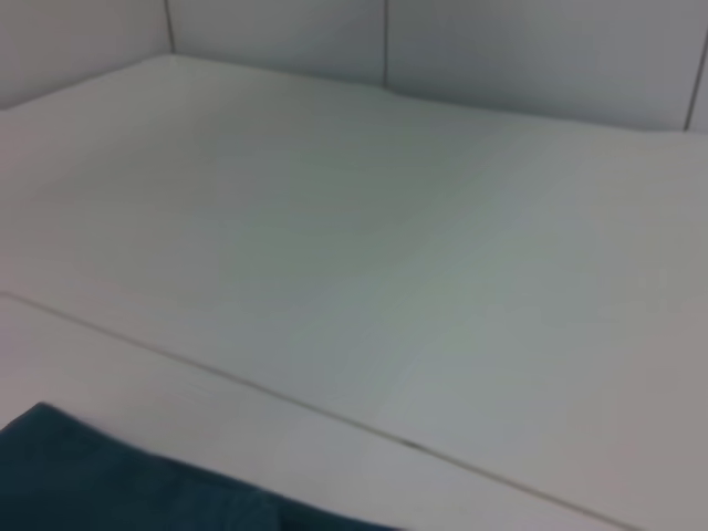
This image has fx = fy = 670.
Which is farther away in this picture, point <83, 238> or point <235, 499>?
My answer is point <83, 238>.
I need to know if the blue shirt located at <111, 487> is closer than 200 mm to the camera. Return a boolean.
False
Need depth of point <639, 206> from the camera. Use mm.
Roughly 646 mm from the viewpoint.
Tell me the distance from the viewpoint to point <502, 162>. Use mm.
Depth: 738 mm.
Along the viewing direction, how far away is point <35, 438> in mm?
394 mm from the camera.
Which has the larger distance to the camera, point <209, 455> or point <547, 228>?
Point <547, 228> is further.
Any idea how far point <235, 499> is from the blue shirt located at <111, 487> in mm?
Close to 68 mm.
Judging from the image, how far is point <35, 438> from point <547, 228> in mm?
439 mm
